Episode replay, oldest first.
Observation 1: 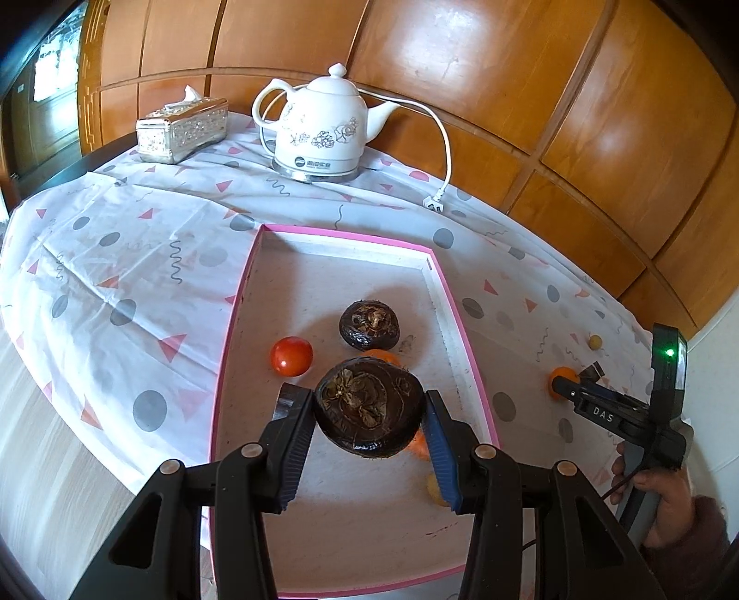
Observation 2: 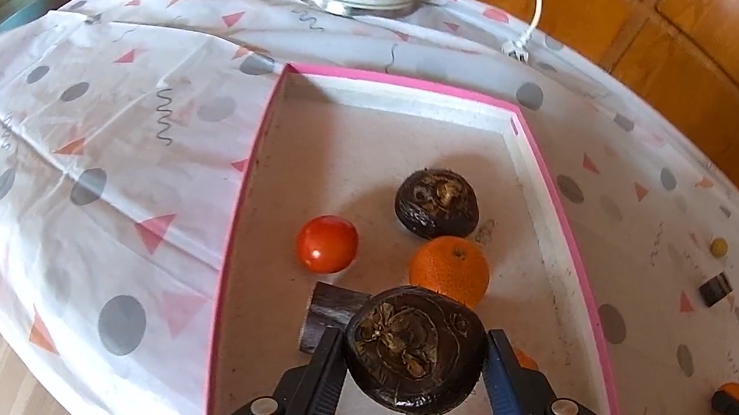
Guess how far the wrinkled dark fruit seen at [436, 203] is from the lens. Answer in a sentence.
The wrinkled dark fruit seen at [436, 203] is at a depth of 7.7 inches.
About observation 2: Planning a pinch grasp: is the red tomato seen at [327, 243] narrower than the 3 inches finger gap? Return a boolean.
True
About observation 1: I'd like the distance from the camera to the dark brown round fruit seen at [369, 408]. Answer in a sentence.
Measured from the camera, the dark brown round fruit seen at [369, 408] is 4.1 inches away.
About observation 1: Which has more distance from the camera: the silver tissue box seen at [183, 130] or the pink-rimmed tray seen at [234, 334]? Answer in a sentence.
In terms of distance to the camera, between the pink-rimmed tray seen at [234, 334] and the silver tissue box seen at [183, 130] the larger belongs to the silver tissue box.
